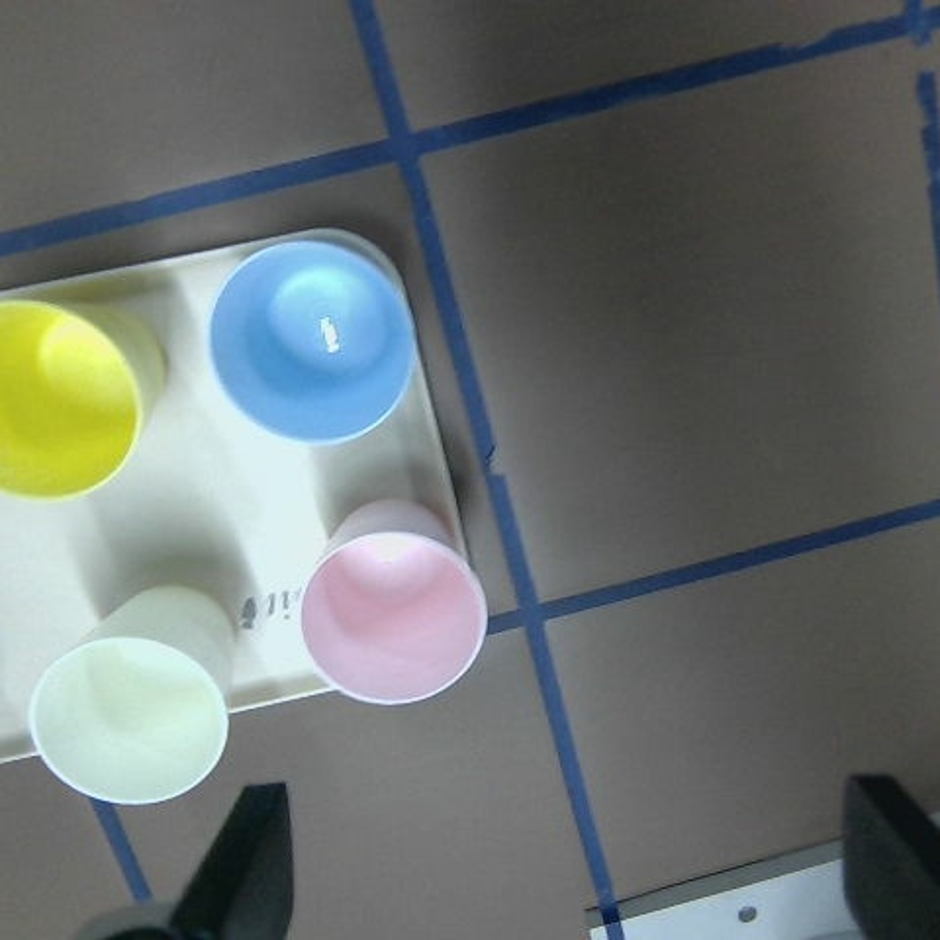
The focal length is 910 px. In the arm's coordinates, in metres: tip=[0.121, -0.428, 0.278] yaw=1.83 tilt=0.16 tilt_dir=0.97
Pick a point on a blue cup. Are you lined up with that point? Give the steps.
Blue cup: at (314, 337)
Going straight down, the gripper lands at: (457, 453)
Error right in the picture ≈ -0.060 m
Error up in the picture ≈ 0.061 m
Picture right, in the arm's axes = (cos(yaw), sin(yaw)) = (cos(1.83), sin(1.83)) = (-0.256, 0.967)
Picture up, in the arm's axes = (-sin(yaw), cos(yaw)) = (-0.967, -0.256)
Move = error right × picture right + error up × picture up = -0.060 × (-0.256, 0.967) + 0.061 × (-0.967, -0.256) = (-0.044, -0.074) m
New position = tip + move = (0.121, -0.428) + (-0.044, -0.074) = (0.077, -0.502) m
Distance to move = √((-0.044)² + (-0.074)²) = 0.086 m
Lined up (within 0.02 m)? 0.086 ≥ 0.02, so no
